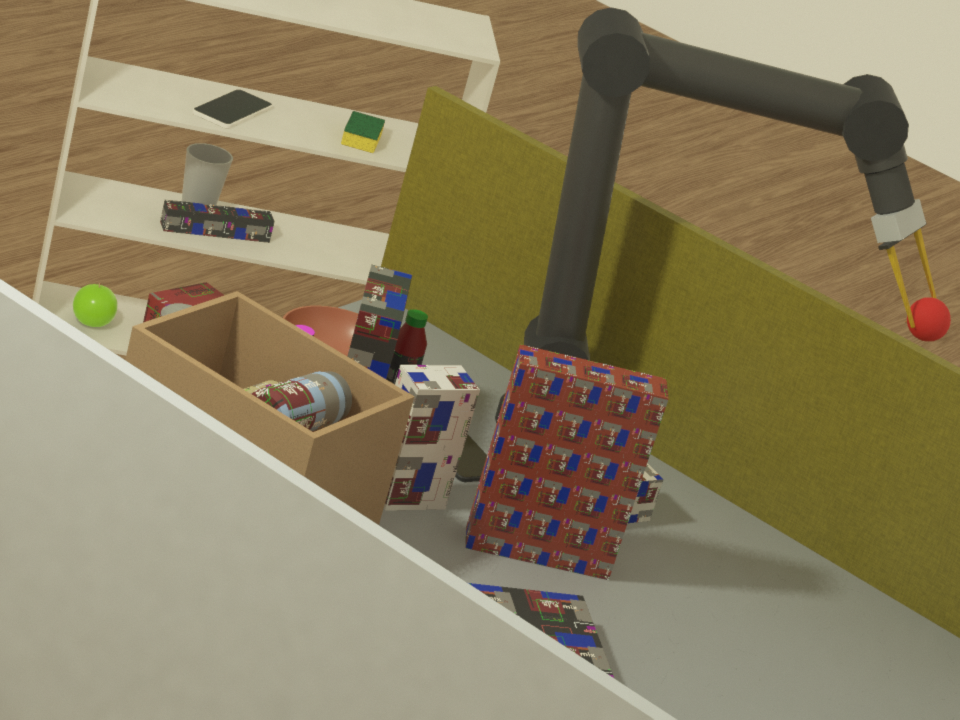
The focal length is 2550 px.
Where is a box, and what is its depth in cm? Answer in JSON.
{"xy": [565, 462], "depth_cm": 327.0}
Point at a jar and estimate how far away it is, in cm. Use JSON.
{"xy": [310, 399], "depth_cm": 314.1}
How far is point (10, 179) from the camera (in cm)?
603.4
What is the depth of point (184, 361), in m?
3.125
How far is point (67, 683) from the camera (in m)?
2.885
